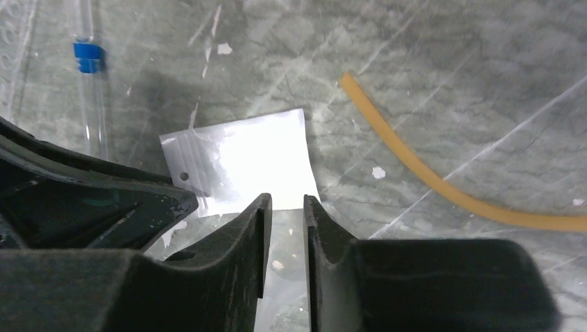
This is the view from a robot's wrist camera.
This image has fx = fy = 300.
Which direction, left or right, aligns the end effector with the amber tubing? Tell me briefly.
With the gripper as reference, the amber tubing sits to the right.

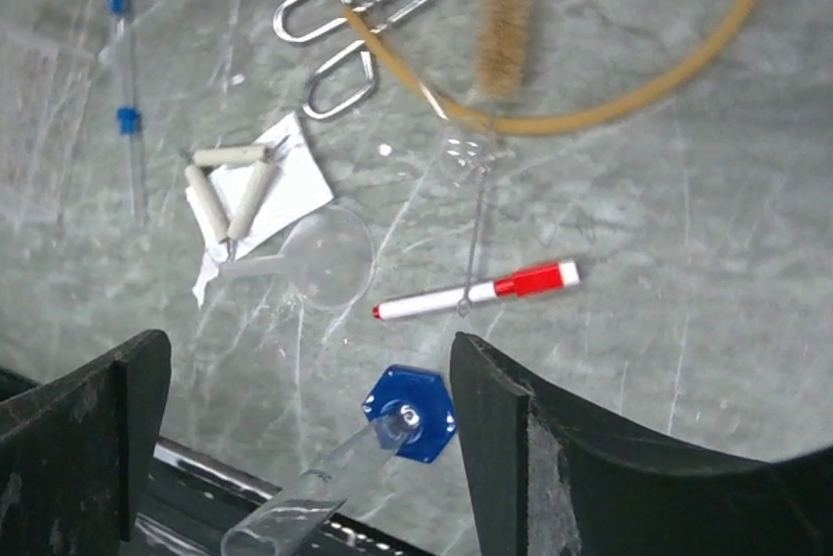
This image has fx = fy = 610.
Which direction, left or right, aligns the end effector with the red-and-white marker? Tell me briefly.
With the gripper as reference, the red-and-white marker sits to the right.

